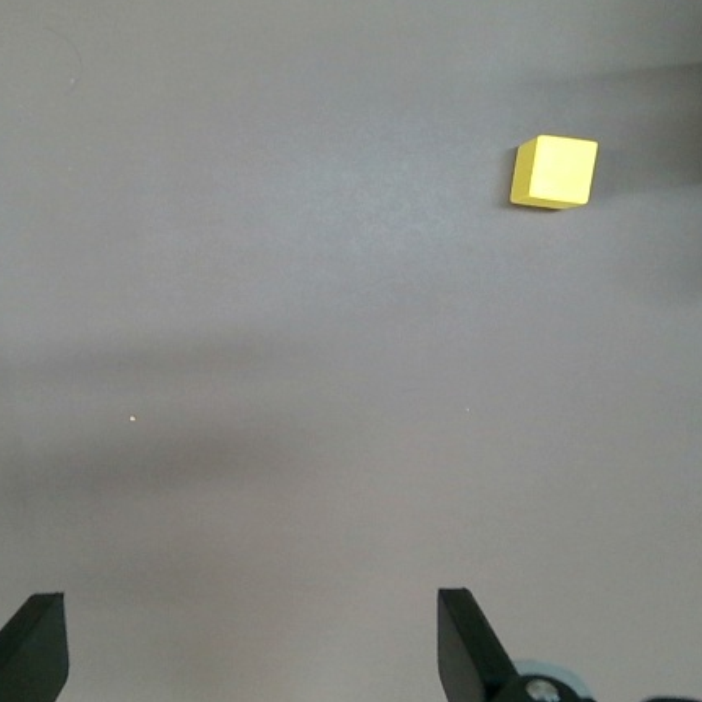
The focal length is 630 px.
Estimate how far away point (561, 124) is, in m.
0.545
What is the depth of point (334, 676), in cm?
63.9
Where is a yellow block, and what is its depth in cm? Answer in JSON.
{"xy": [556, 165], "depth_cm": 50.5}
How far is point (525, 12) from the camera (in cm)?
53.0
